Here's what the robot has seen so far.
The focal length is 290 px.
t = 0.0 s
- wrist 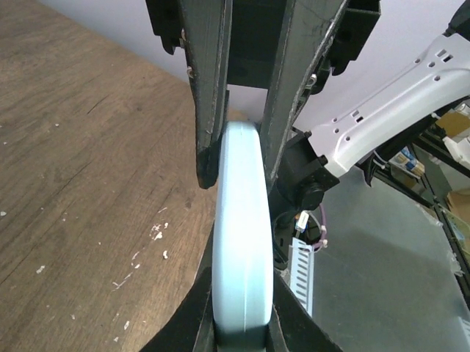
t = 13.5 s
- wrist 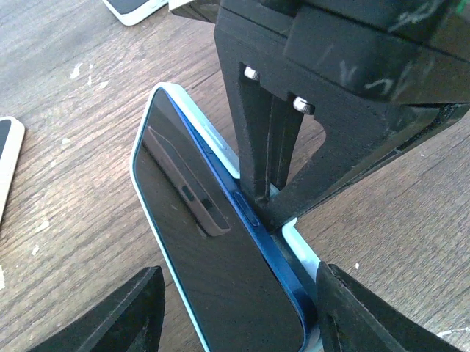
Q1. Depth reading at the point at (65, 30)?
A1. 32.6 cm

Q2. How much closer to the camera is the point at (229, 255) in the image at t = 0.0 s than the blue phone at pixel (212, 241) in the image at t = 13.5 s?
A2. 6.4 cm

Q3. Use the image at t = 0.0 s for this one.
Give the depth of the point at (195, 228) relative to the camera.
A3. 40.8 cm

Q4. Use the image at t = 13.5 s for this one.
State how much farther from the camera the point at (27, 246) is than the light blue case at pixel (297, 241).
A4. 9.1 cm

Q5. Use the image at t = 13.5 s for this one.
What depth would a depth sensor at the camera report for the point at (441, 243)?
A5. 14.4 cm

